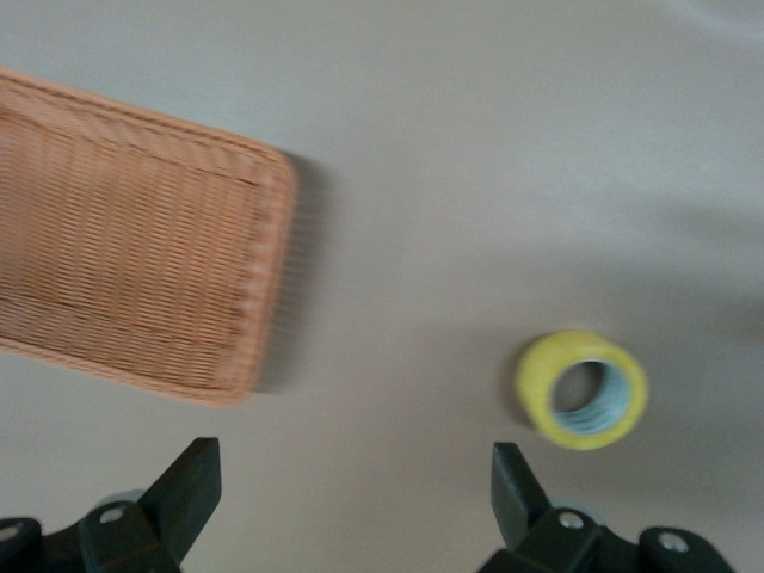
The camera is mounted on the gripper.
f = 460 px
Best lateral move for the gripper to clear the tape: left.
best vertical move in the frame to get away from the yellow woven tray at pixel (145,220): down
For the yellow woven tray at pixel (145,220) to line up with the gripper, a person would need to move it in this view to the right.
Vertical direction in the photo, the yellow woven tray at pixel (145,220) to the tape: down.
